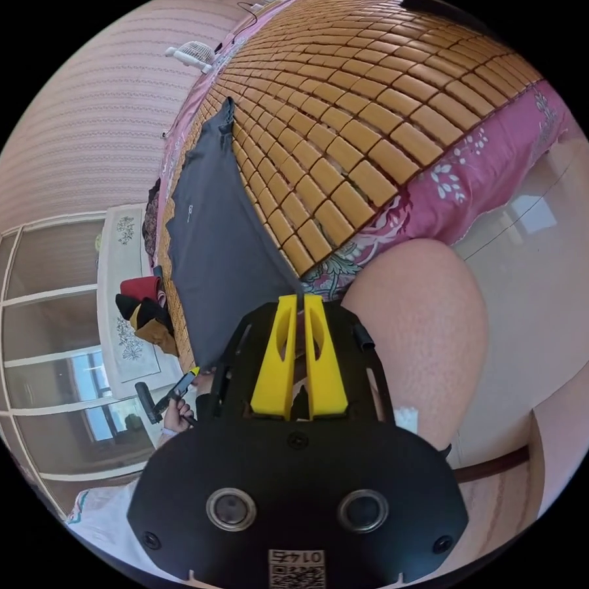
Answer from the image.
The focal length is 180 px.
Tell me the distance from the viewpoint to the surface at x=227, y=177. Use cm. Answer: 24.3 cm.
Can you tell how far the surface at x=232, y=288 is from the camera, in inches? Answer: 10.3 in.
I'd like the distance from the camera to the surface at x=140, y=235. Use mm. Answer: 1277 mm.
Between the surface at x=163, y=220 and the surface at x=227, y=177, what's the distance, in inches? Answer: 31.7 in.
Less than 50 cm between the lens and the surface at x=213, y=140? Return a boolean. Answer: True
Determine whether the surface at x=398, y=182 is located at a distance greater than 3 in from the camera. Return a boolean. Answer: True
